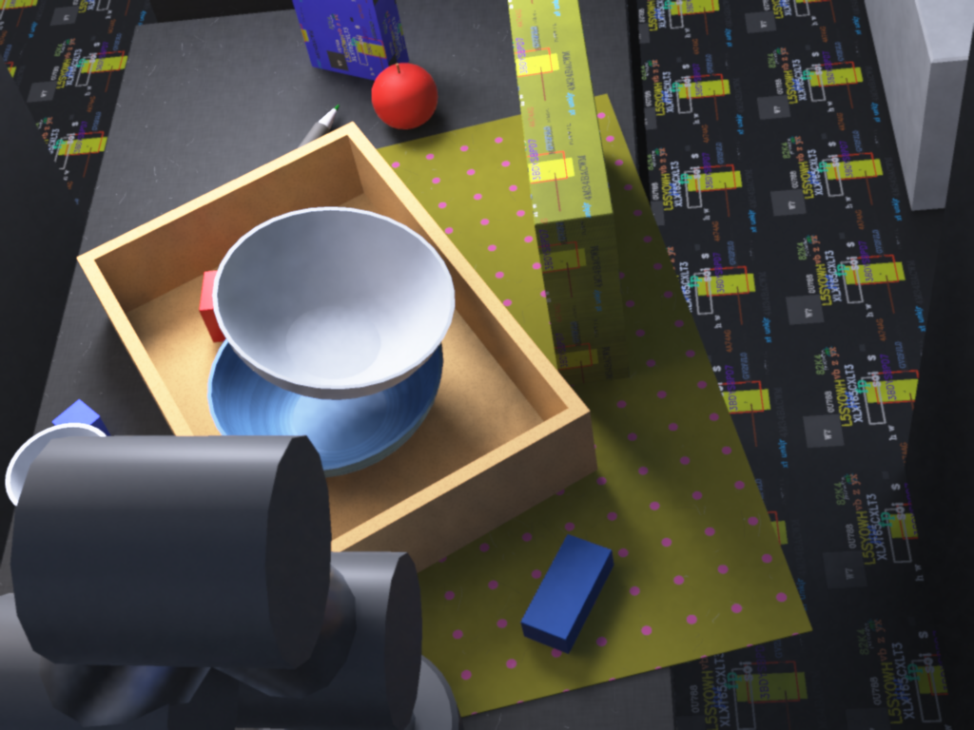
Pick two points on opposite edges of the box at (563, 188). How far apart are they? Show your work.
Actual size: about 5.4 cm
Opposite edges: (531, 193), (608, 183)
Size in the image = sqrt((608 - 531)^2 + (193 - 183)^2) = 78 px
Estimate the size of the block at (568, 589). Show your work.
Actual size: about 8.0 cm
Opposite edges: (542, 643), (592, 542)
Size in the image = sqrt((592 - 542)^2 + (643 - 542)^2) = 113 px
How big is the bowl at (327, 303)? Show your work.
Actual size: about 17.8 cm
Opposite edges: (213, 303), (454, 303)
Size in the image = 454 - 213 = 241 px
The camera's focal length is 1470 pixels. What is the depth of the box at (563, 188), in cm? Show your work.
Distance from the camera = focal length * actual size / size in the image = 1470 * 5.4 / 78 = 101.8 cm
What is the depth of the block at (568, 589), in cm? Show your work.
Distance from the camera = focal length * actual size / size in the image = 1470 * 8.0 / 113 = 104.1 cm
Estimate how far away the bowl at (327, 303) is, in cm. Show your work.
Distance from the camera = focal length * actual size / size in the image = 1470 * 17.8 / 241 = 108.6 cm
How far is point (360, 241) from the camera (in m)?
1.160
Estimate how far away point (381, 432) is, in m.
1.143
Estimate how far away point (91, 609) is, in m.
0.615
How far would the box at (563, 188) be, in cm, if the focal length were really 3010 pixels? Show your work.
Distance from the camera = focal length * actual size / size in the image = 3010 * 5.4 / 78 = 208.4 cm
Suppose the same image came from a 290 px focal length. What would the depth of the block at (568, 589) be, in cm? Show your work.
Distance from the camera = focal length * actual size / size in the image = 290 * 8.0 / 113 = 20.5 cm
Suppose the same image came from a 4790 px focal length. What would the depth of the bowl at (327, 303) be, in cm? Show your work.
Distance from the camera = focal length * actual size / size in the image = 4790 * 17.8 / 241 = 353.8 cm
